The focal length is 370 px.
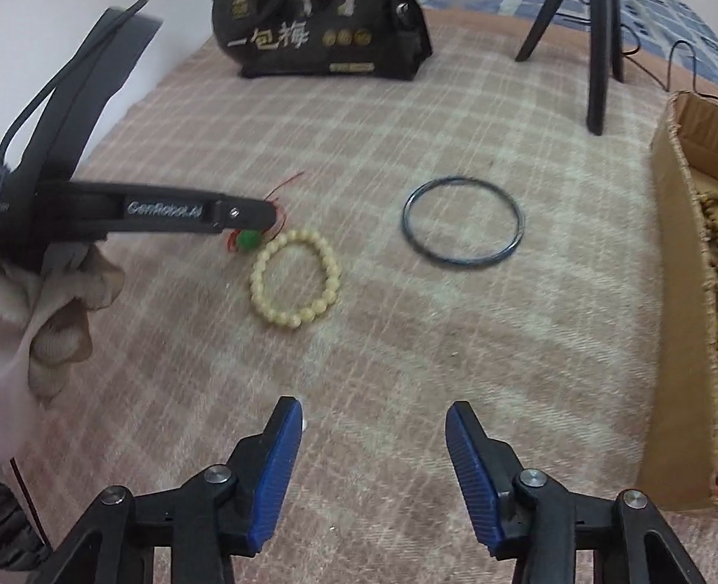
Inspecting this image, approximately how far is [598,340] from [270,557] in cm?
19.1

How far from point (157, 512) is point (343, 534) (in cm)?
9.9

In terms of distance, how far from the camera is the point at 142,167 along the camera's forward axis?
1.048ft

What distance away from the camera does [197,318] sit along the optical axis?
0.209 m

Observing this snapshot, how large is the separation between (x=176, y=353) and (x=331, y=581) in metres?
0.155

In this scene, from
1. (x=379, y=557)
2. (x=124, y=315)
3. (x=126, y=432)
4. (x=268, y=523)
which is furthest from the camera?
(x=124, y=315)

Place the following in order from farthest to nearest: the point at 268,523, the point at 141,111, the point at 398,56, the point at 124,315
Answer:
the point at 141,111 → the point at 398,56 → the point at 124,315 → the point at 268,523

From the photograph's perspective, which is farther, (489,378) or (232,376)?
(232,376)

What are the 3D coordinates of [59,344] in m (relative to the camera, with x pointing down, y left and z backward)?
(0.022, 0.142, -0.128)

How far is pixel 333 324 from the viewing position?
0.613 feet

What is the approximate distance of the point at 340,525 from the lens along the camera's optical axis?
0.451 feet

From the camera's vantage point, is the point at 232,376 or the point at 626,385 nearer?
the point at 626,385

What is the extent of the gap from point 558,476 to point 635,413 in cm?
5.0

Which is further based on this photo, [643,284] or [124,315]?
[124,315]

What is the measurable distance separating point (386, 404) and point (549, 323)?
8.9 centimetres

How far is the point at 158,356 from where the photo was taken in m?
0.203

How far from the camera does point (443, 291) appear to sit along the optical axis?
18.3 cm

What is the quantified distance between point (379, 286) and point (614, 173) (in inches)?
7.35

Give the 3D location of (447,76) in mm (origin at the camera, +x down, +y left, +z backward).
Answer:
(-202, -80, -290)

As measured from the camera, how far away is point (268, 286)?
20.7 cm

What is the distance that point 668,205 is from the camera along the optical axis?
149 mm

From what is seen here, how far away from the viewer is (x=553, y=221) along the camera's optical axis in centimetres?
19.1

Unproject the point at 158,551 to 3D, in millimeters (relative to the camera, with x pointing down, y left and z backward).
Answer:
(142, 114, -142)
